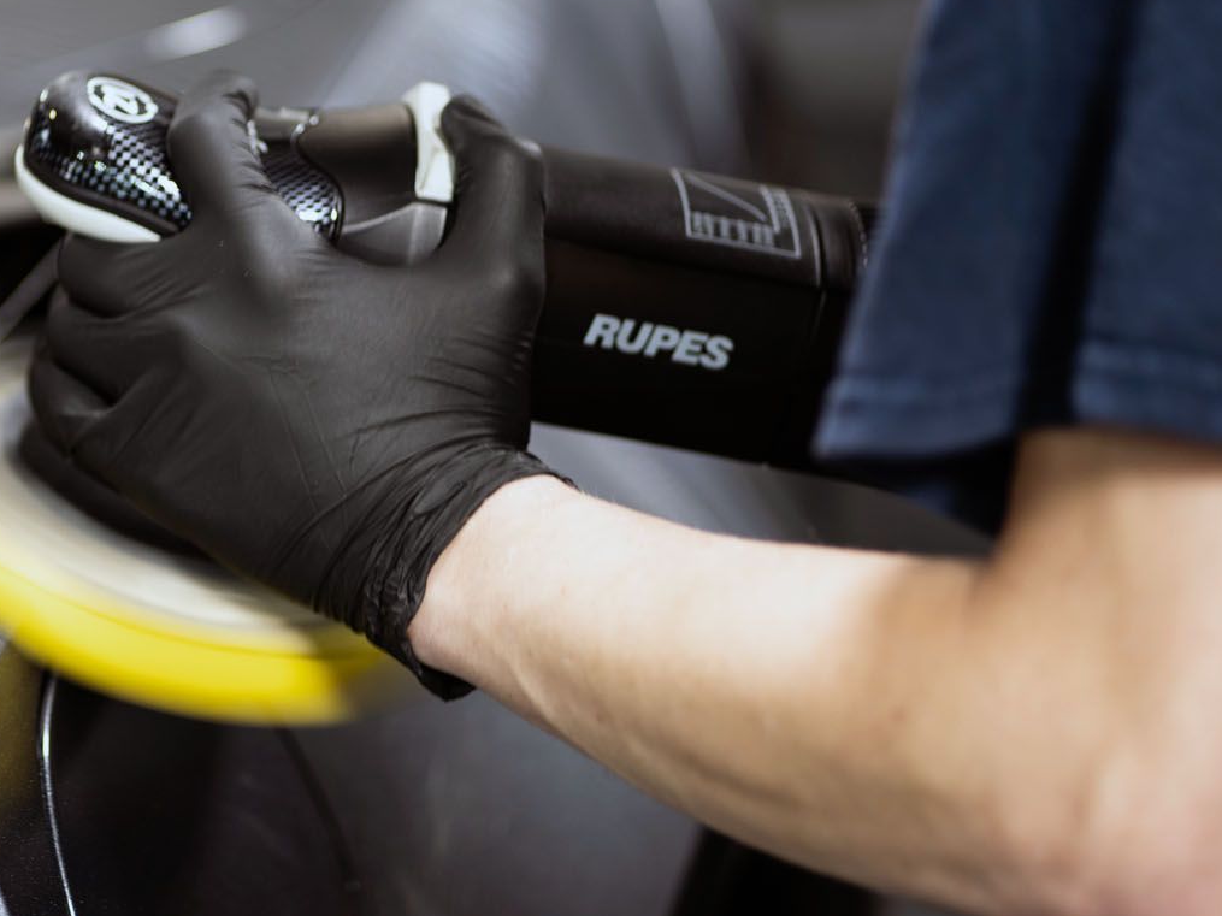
How far is the rupes polisher at x=379, y=188 to the black nitrile glove at x=306, y=370?
=> 7 centimetres
